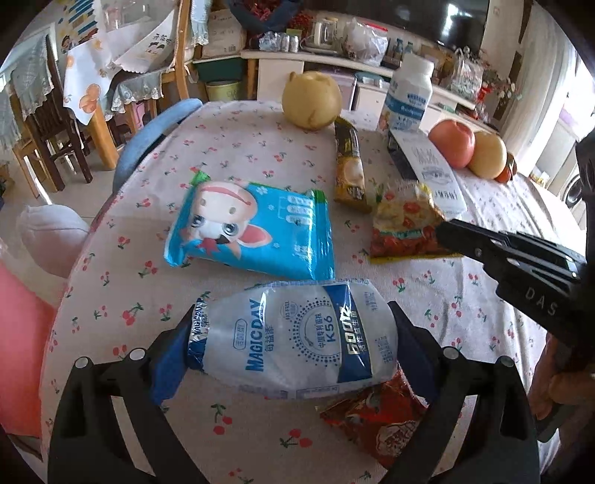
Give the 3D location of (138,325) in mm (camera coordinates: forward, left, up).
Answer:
(114, 100, -53)

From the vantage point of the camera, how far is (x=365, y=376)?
0.256 ft

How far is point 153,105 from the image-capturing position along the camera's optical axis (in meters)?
1.17

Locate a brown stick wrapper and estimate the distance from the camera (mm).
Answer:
(347, 168), 203 mm

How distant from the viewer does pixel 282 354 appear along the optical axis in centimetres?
8.3

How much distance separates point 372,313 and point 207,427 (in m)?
0.11

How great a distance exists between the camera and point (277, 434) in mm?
88

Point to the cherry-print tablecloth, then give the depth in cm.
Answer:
(241, 156), 22.5 cm

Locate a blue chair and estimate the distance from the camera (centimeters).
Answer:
(152,130), 23.9 centimeters

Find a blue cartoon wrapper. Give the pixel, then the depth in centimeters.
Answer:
(253,231), 13.6 centimeters

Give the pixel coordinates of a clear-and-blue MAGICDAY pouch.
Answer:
(297, 339)

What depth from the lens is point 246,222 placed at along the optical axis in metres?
0.14

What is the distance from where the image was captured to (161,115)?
0.26 m

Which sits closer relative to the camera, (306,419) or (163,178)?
(306,419)

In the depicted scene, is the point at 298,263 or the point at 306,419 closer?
the point at 306,419

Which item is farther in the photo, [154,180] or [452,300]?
[154,180]

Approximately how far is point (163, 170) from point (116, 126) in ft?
4.86

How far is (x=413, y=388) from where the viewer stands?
6.9 centimetres

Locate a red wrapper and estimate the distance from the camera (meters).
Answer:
(375,421), 0.079 meters

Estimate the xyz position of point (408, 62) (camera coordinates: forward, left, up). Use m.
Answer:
(0.184, -0.138, 0.217)

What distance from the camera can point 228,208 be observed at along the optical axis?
0.453 ft

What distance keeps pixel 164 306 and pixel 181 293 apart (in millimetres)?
15

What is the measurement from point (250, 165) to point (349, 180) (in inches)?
3.85
